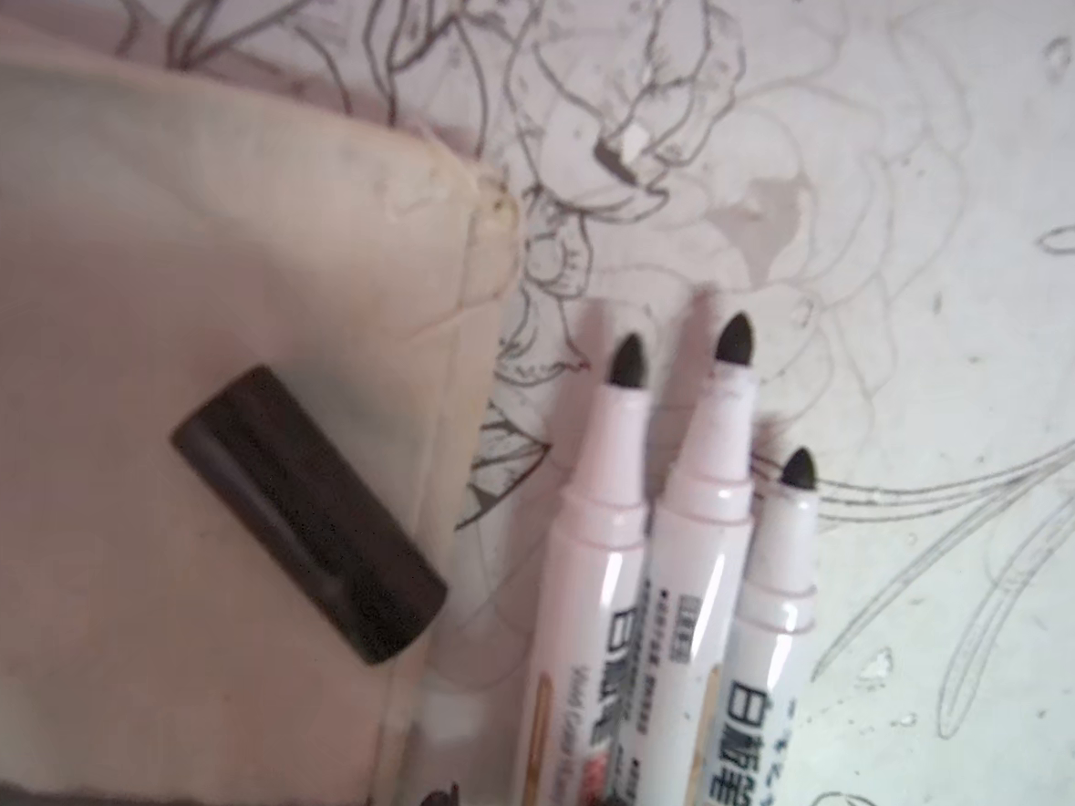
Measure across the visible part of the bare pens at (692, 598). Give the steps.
Physical size: about 1.3 cm
Opposite edges: (648, 589), (735, 607)
Size in the image = sqrt((735 - 648)^2 + (607 - 589)^2) = 89 px
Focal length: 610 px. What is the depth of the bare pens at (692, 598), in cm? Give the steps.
Distance from the camera = focal length * physical size / size in the image = 610 * 1.3 / 89 = 8.9 cm
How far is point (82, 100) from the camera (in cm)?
6.2
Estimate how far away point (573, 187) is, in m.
0.078
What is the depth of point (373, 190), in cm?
6.8
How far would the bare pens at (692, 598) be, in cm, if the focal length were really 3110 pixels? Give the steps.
Distance from the camera = focal length * physical size / size in the image = 3110 * 1.3 / 89 = 45.4 cm
